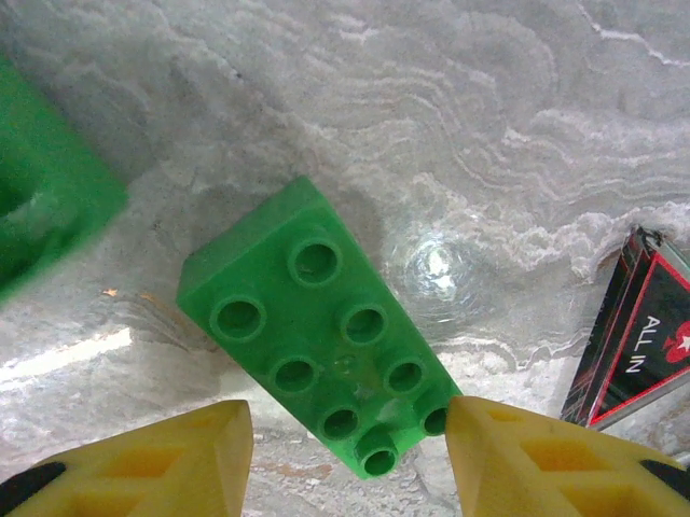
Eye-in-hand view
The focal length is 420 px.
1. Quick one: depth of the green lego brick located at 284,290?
7.4 cm
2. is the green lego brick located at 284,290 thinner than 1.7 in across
Yep
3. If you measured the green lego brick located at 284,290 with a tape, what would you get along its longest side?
6.1 cm
